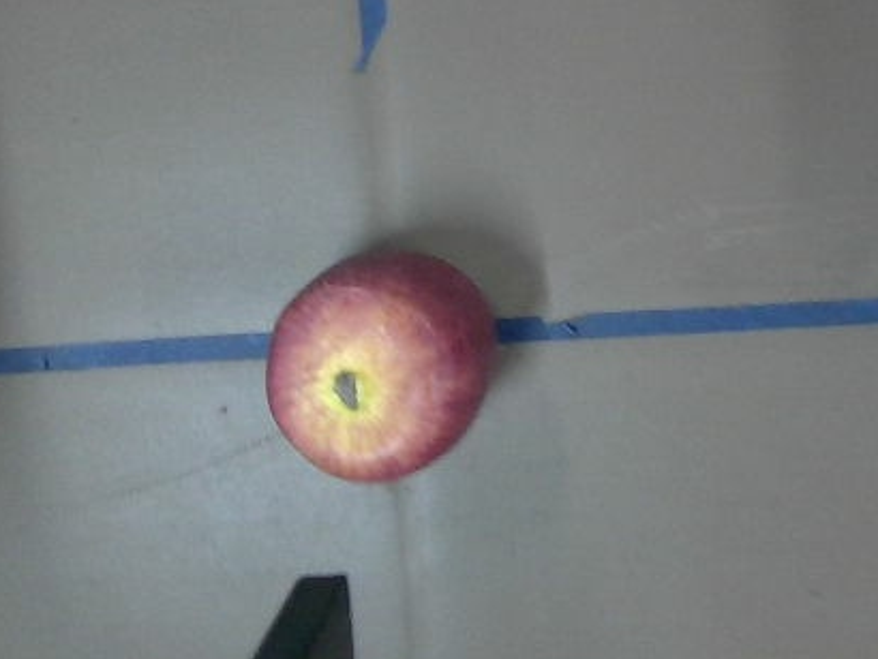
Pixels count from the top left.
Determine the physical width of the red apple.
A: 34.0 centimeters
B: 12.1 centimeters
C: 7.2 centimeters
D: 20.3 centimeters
C
